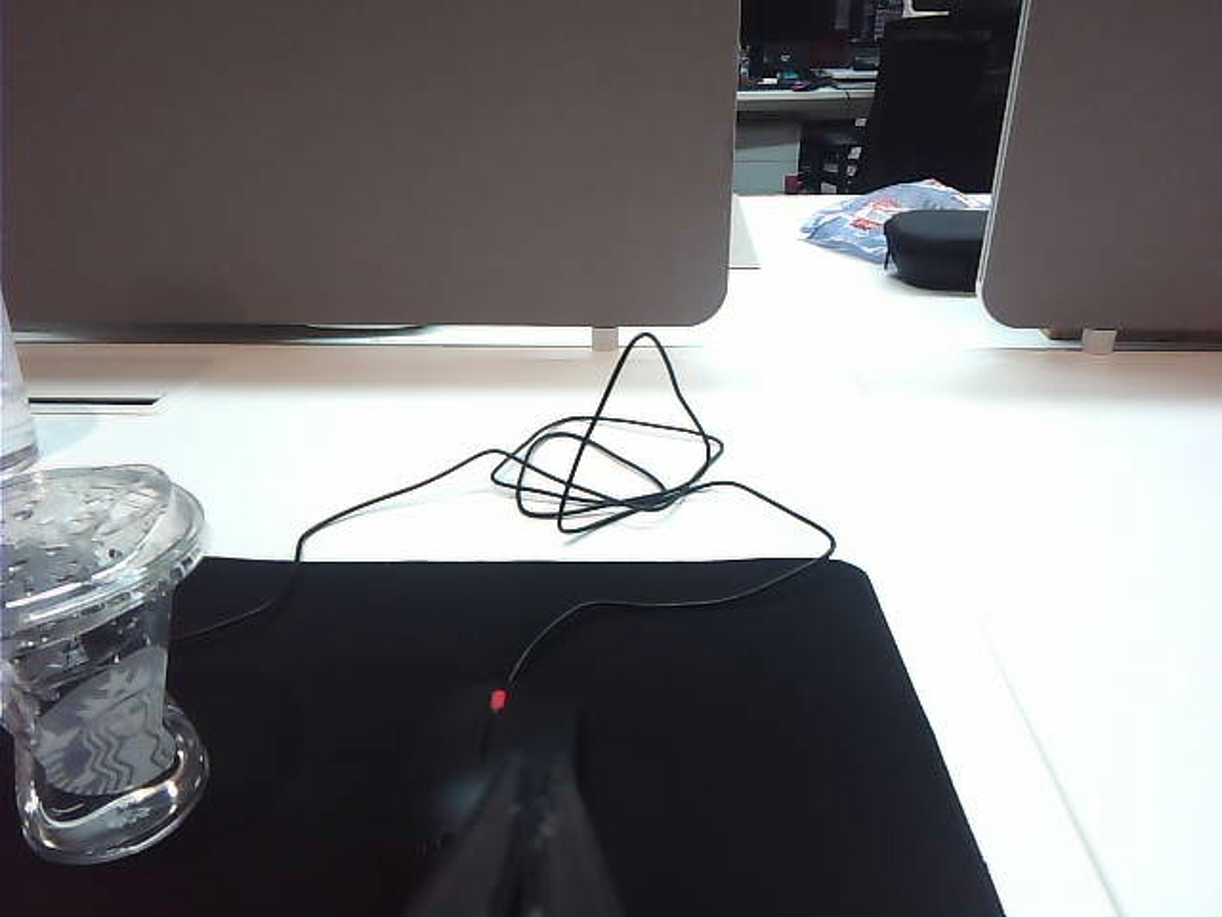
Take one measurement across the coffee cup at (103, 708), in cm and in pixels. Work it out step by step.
Physical size ≈ 12.6 cm
Edges: (98, 467), (107, 860)
Size in pixels = sqrt((107 - 98)^2 + (860 - 467)^2) = 393 px
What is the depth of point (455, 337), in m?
0.768
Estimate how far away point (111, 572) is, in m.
0.241
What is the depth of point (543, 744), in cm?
28.8
